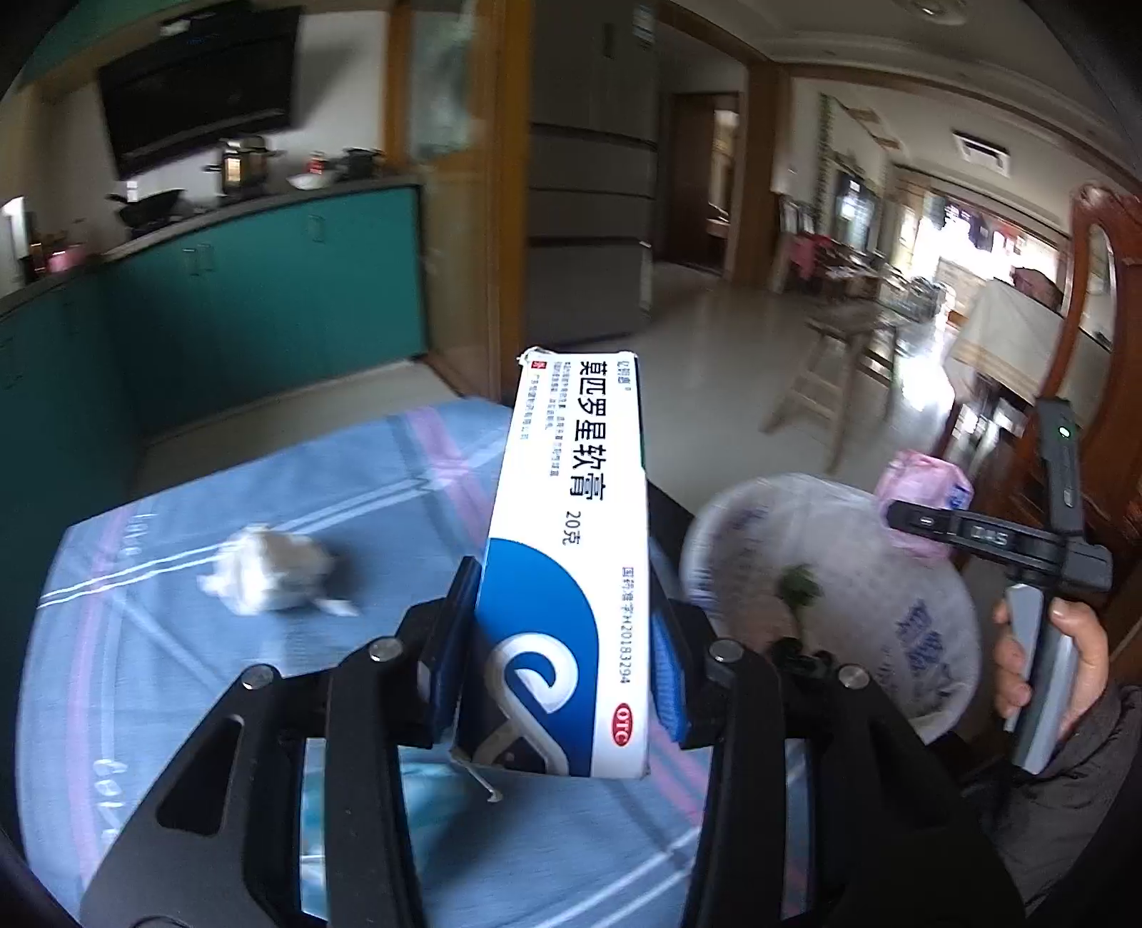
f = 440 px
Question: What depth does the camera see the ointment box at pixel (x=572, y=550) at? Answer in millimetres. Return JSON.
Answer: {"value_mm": 106}

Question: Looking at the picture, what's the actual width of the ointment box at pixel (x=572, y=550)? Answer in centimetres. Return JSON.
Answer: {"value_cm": 4.0}

